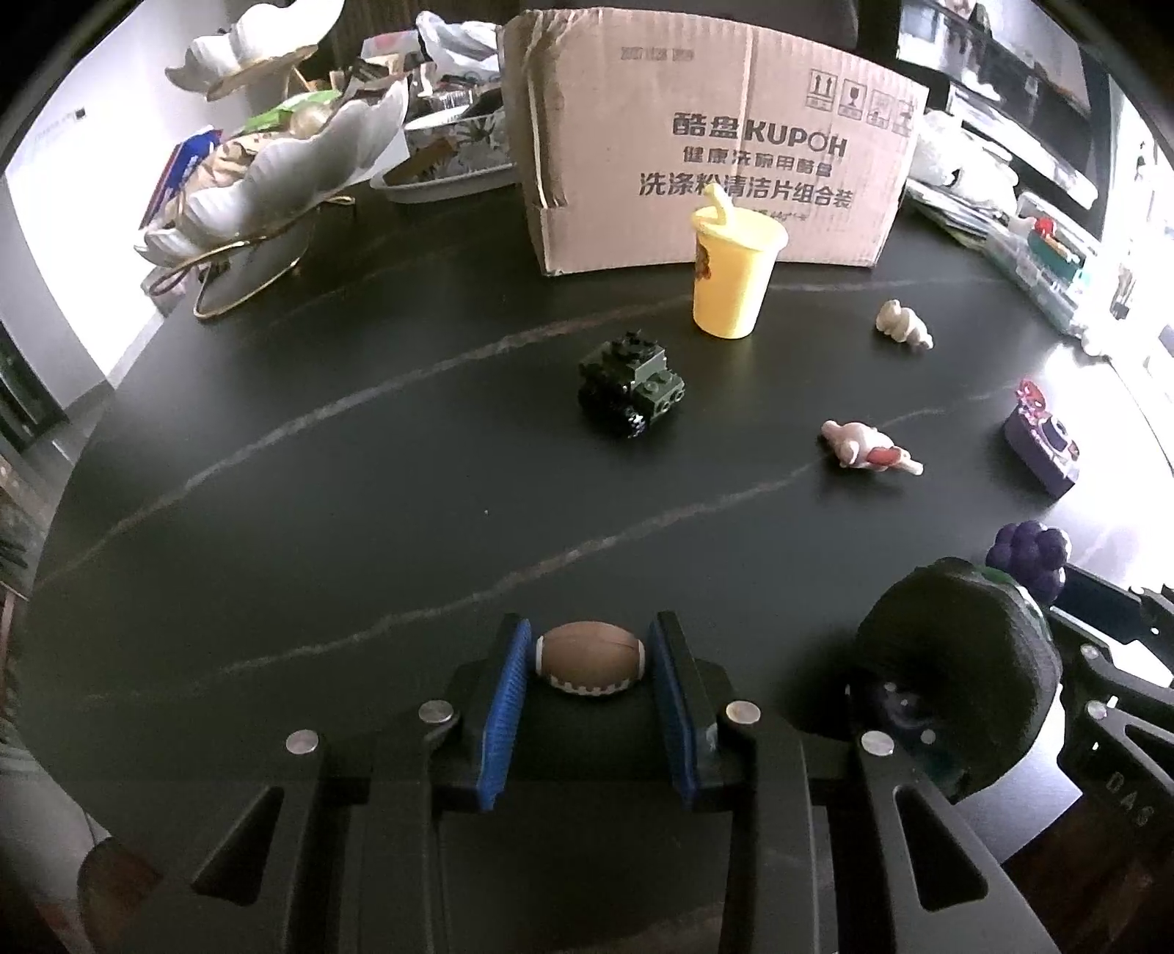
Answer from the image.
If you sort the dark toy car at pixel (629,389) and the white figurine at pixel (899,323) by negative x ascending, which is at index 0, the dark toy car or the white figurine?
Answer: the white figurine
Slicing the image top to bottom at a point between the white figurine and the dark toy car, would the dark toy car be in the right or left half?
Answer: left
